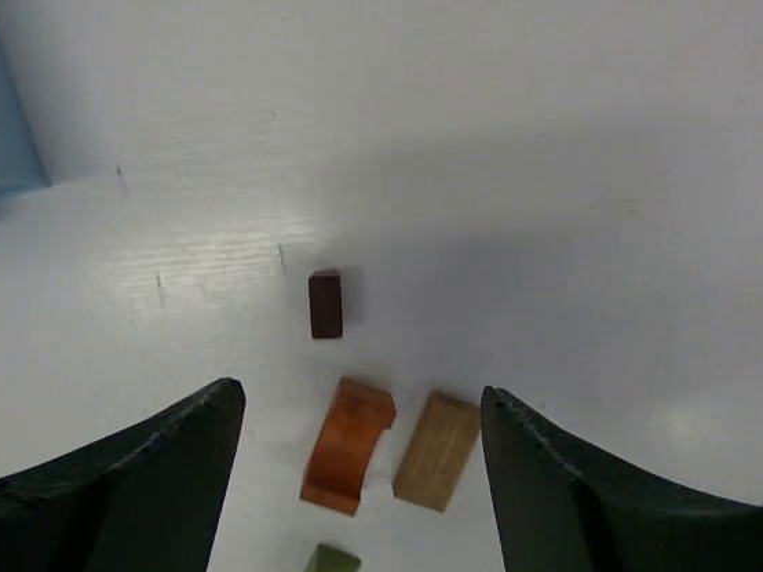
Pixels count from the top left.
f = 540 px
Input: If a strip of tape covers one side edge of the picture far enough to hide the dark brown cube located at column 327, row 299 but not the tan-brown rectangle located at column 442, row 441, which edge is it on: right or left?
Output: left
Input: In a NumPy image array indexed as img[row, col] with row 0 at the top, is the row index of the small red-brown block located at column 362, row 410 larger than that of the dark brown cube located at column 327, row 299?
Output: yes
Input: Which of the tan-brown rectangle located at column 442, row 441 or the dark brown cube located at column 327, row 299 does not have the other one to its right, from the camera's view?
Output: the tan-brown rectangle
